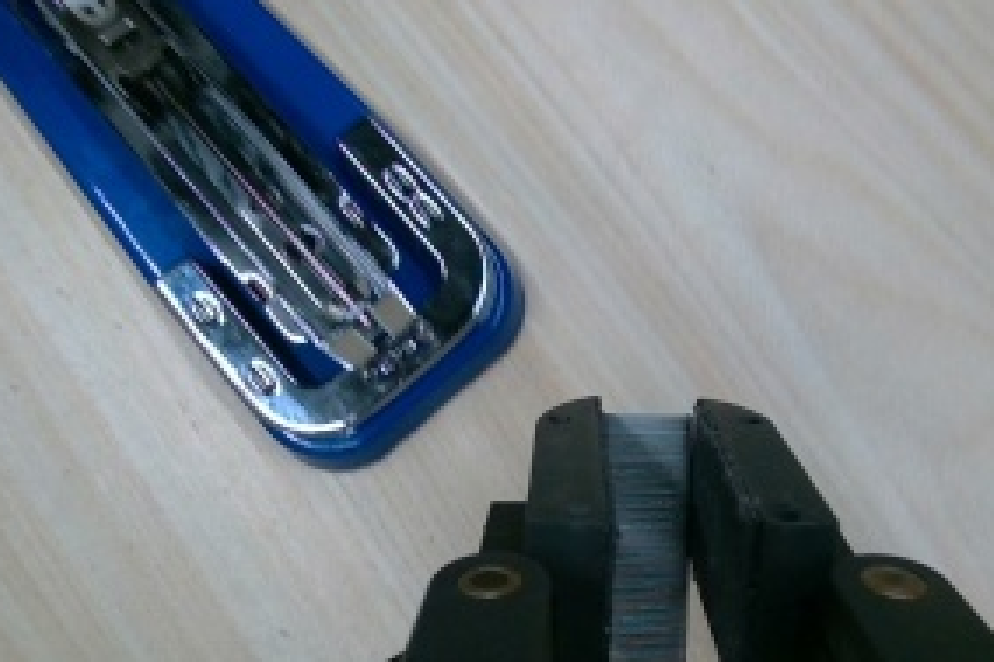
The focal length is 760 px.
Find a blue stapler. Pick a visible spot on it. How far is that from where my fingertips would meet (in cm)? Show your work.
Where the fingertips would meet: pixel (642, 475), depth ≈ 11.2 cm
Blue stapler: pixel (320, 264), depth ≈ 14.6 cm
Forward = object depth − fingertip depth = 14.6 − 11.2 = 3.4 cm
Right of the fingertips ≈ -5.9 cm
Down from the fingertips ≈ -3.8 cm
Total distance = √(forward² + right² + down²) = √(3.4² + (-5.9)² + (-3.8)²) = 7.8 cm
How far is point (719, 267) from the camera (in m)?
0.160
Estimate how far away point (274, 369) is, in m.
0.139
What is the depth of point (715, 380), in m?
0.157
